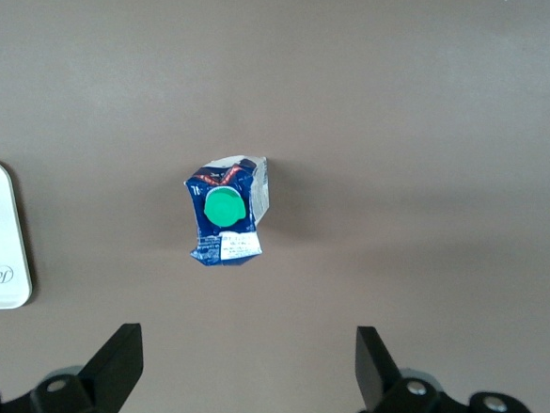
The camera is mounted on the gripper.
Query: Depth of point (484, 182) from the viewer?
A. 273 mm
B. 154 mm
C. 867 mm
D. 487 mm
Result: D
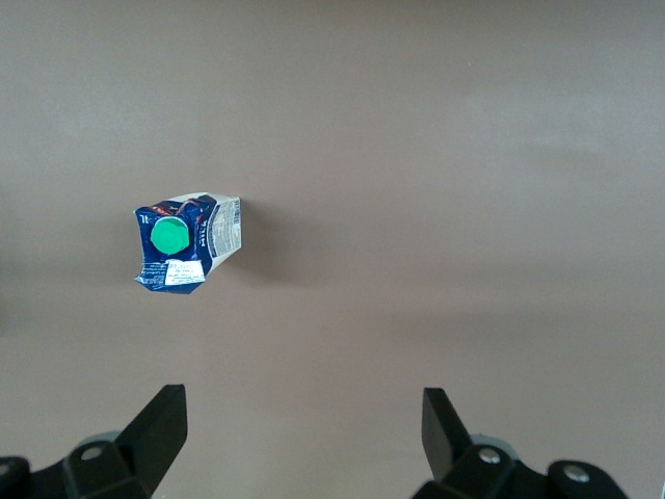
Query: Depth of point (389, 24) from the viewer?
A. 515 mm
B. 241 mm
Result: A
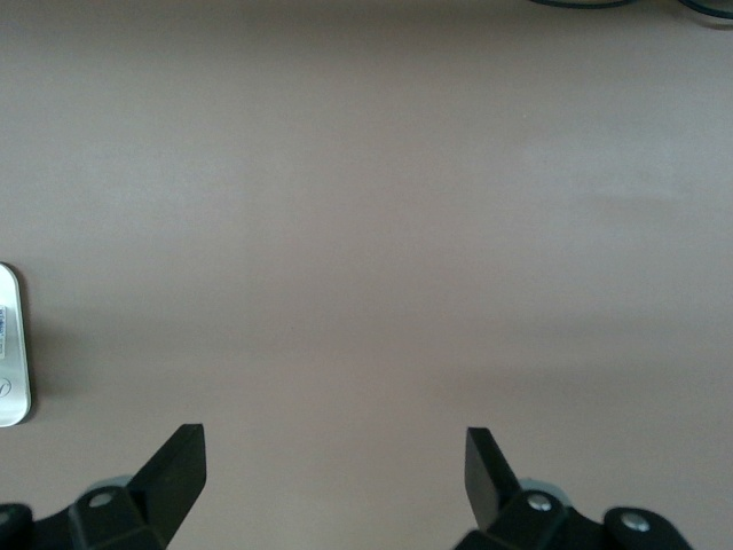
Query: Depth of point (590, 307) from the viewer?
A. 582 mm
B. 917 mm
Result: A
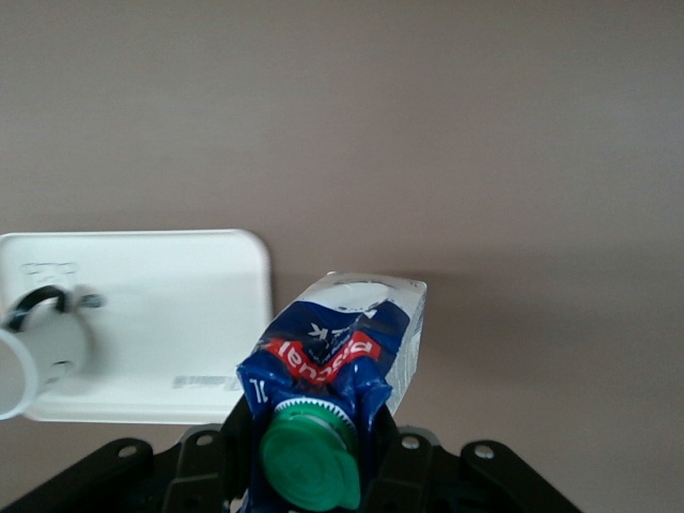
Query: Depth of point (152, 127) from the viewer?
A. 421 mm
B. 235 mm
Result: A
